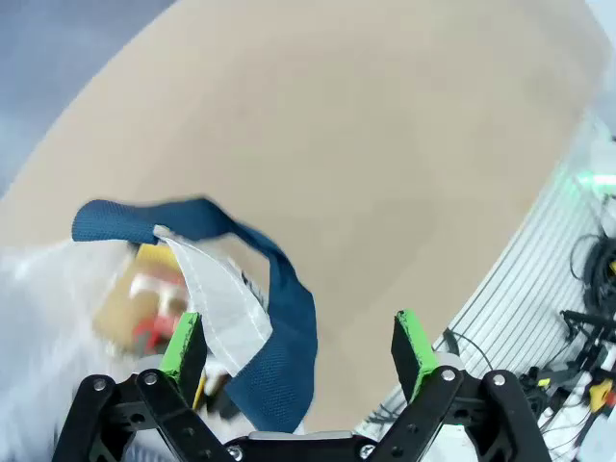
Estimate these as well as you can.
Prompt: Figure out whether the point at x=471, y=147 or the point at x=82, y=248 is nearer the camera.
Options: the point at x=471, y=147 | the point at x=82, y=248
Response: the point at x=82, y=248

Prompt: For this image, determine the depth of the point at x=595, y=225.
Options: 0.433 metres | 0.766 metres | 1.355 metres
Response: 0.766 metres

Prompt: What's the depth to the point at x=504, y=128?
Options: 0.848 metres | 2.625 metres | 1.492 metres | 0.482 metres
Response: 0.482 metres

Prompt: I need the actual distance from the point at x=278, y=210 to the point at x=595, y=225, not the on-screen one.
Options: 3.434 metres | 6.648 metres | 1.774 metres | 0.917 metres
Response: 0.917 metres

